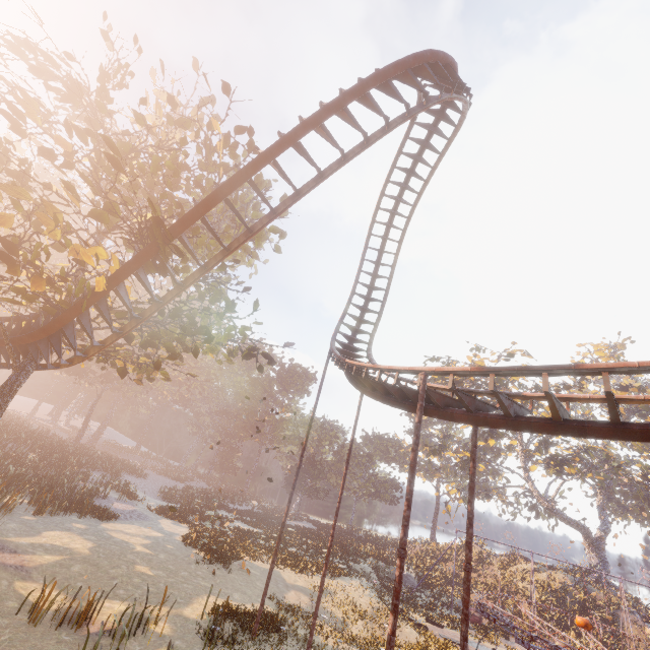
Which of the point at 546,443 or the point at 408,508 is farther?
the point at 546,443

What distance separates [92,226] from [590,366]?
68828 mm

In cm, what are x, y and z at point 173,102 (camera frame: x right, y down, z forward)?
(-581, -853, 1243)

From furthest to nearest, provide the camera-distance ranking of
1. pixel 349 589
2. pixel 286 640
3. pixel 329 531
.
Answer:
pixel 329 531 → pixel 349 589 → pixel 286 640

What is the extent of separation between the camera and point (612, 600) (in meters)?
31.6

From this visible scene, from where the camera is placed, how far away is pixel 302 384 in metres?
66.3

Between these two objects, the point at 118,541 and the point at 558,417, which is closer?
the point at 558,417

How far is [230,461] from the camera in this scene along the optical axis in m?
65.9

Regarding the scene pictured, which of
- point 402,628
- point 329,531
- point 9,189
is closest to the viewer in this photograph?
point 9,189

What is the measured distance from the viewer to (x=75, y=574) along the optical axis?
1300 centimetres

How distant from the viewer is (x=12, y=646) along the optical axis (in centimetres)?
838

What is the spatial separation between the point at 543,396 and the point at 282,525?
10945 millimetres

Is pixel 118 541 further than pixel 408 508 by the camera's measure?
Yes

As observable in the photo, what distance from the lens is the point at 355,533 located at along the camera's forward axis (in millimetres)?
53750

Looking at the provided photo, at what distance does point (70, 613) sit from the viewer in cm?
1053

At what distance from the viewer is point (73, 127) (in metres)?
9.91

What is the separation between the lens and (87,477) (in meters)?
30.8

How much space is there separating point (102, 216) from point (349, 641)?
19831 millimetres

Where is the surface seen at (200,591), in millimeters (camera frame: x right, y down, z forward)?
(-5688, 12189, 14859)

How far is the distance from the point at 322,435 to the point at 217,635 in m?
63.8

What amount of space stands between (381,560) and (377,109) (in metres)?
40.5

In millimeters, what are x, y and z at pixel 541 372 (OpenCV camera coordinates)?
(4217, 918, 6320)

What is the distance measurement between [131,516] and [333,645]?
17.7 metres
